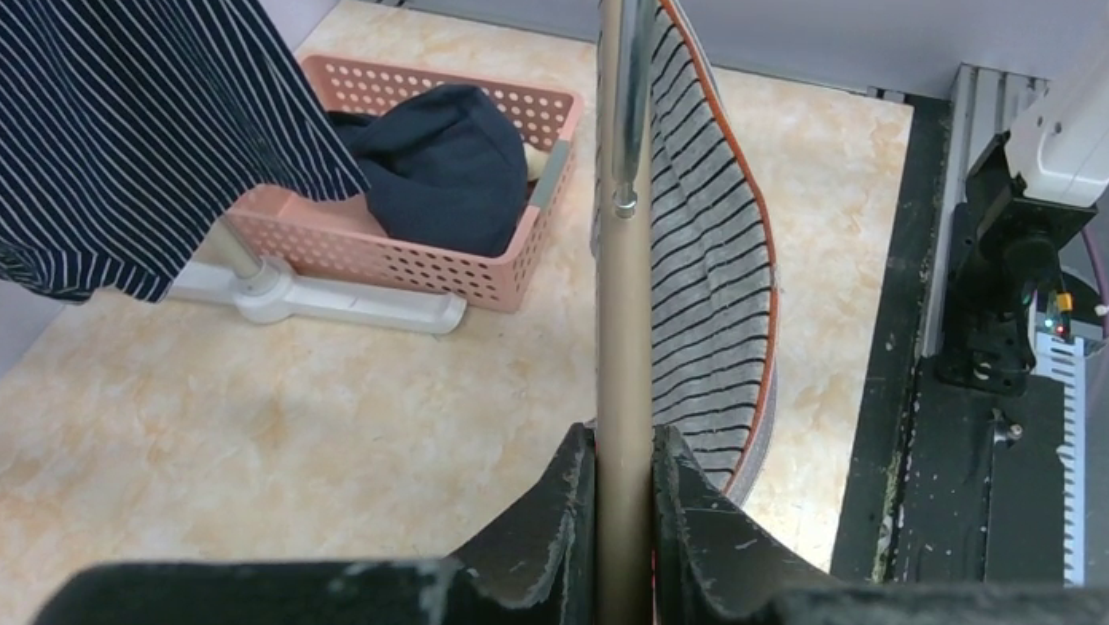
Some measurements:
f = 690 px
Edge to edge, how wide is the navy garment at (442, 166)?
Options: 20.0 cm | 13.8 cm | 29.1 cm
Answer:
13.8 cm
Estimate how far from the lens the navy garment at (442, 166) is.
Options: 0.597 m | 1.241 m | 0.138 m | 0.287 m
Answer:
0.597 m
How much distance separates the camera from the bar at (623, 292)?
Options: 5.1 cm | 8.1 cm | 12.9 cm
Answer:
12.9 cm
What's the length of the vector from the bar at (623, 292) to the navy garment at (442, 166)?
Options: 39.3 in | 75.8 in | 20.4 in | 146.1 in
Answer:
20.4 in
